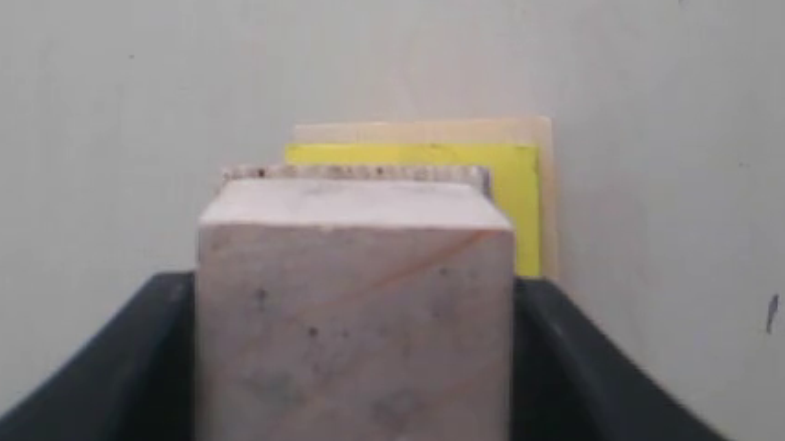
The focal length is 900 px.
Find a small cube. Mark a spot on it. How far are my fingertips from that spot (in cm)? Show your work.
Where the fingertips would meet: at (364, 343), depth ~ 12.0 cm
Small cube: at (357, 300), depth ~ 11.0 cm
Ahead = object depth - fingertip depth = 11.0 - 12.0 = -1.0 cm
Right of the fingertips ~ -0.1 cm
Down from the fingertips ~ -0.8 cm
Distance = sqrt(ahead**2 + right**2 + down**2) = sqrt((-1.0)**2 + (-0.1)**2 + (-0.8)**2) = 1.3 cm
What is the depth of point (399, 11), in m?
0.358
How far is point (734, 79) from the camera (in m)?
0.331
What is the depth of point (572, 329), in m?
0.101
